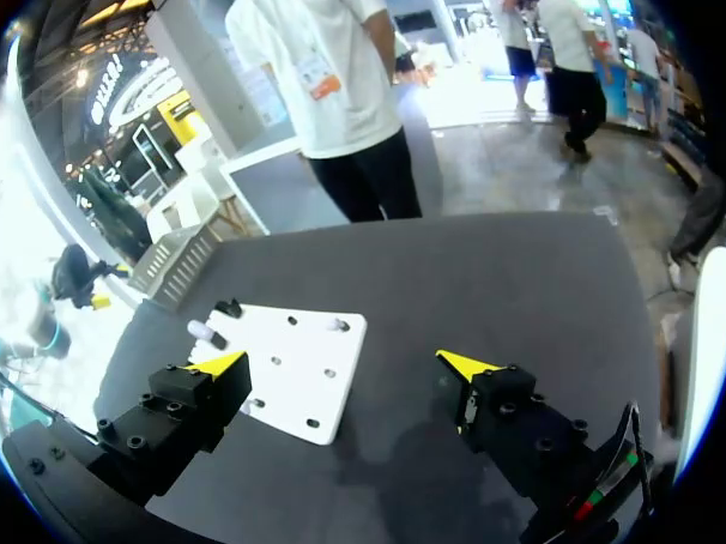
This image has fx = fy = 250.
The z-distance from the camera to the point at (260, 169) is 152.1 centimeters.
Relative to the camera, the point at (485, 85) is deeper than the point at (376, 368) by 181.8 centimeters.
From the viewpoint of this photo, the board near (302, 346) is 30.4 centimeters away.
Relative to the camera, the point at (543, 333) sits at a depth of 21.1 centimeters.
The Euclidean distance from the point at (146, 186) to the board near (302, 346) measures 594.0 centimeters.
